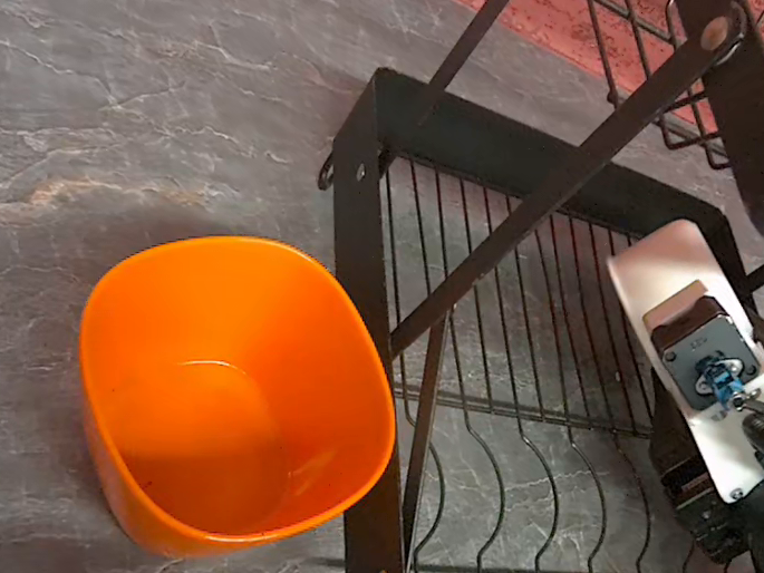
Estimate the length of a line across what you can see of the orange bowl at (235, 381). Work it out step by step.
Actual size ≈ 12.3 cm
Edges: (198, 238), (268, 540)
Size in pixels = √((268 − 198)² + (540 − 238)²) = 310 px
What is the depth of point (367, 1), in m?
0.52
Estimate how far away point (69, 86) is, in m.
0.37
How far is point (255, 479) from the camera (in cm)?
34.0
